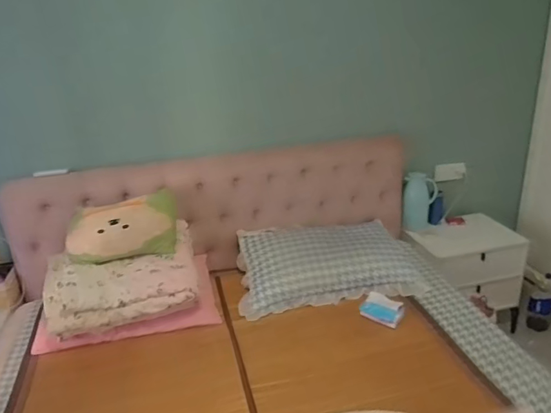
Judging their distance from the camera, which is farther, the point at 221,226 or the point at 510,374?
the point at 221,226

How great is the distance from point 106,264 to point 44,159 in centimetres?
90.8

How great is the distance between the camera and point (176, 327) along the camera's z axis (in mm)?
1773

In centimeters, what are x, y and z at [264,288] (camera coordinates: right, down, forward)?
(-4.5, 34.7, 194.7)

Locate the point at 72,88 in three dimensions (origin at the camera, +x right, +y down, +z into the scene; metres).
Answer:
(-1.009, -0.585, 2.277)

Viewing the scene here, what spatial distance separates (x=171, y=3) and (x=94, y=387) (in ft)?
5.542

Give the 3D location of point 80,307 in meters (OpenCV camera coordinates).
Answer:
(-0.685, 0.355, 1.609)

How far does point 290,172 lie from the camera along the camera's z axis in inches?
86.75

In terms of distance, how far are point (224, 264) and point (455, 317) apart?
1.058 meters

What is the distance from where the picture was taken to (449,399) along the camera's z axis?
4.682ft

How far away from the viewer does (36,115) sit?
226.0 centimetres

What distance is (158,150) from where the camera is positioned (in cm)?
245.2

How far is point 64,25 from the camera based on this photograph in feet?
7.095

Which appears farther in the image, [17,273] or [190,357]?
[17,273]

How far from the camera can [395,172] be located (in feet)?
7.708

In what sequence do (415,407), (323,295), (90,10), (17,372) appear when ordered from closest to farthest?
(415,407) → (17,372) → (323,295) → (90,10)

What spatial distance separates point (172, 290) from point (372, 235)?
1071 millimetres

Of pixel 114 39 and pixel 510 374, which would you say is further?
pixel 114 39

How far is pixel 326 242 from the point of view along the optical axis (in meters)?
2.138

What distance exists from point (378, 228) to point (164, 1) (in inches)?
60.32

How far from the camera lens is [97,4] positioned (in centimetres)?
213.9

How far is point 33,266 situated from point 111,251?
0.441m

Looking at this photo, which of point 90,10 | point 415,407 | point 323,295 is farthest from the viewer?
point 90,10
